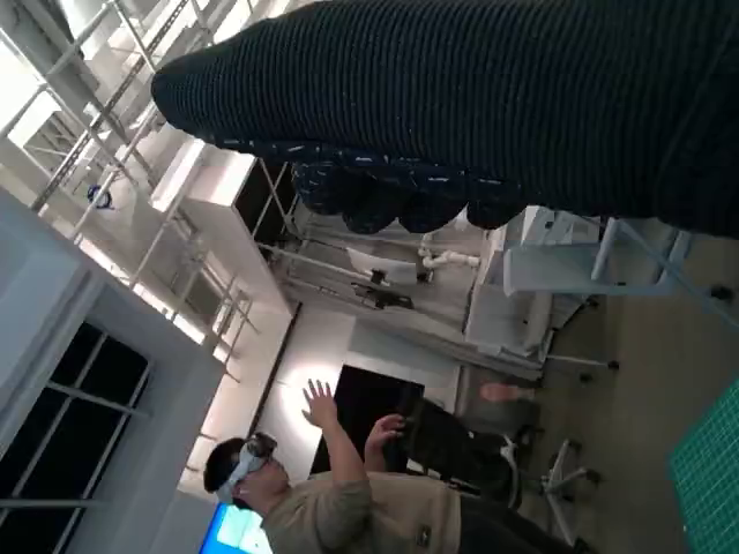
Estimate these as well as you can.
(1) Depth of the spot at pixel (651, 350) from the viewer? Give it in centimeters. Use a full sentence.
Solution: As far as I can tell, the spot at pixel (651, 350) is 220 cm from the camera.
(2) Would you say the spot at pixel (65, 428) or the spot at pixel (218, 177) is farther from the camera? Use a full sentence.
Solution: Of the spot at pixel (65, 428) and the spot at pixel (218, 177), the one with the larger depth is the spot at pixel (218, 177).
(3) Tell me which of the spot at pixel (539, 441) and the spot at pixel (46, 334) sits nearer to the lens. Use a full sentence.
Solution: When the spot at pixel (539, 441) and the spot at pixel (46, 334) are compared by distance to the camera, the closer is the spot at pixel (46, 334).
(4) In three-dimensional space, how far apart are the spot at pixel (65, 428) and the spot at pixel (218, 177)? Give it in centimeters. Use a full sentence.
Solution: Going straight from the spot at pixel (65, 428) to the spot at pixel (218, 177) covers 183 cm.
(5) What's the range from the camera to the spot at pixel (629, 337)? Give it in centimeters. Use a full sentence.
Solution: The spot at pixel (629, 337) appears at a camera distance of 248 cm.
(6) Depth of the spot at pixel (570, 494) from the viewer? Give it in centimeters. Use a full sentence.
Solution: Measured from the camera, the spot at pixel (570, 494) is 275 cm away.
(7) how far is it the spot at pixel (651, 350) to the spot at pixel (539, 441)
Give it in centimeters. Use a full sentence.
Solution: distance from the spot at pixel (651, 350) to the spot at pixel (539, 441) is roughly 181 cm
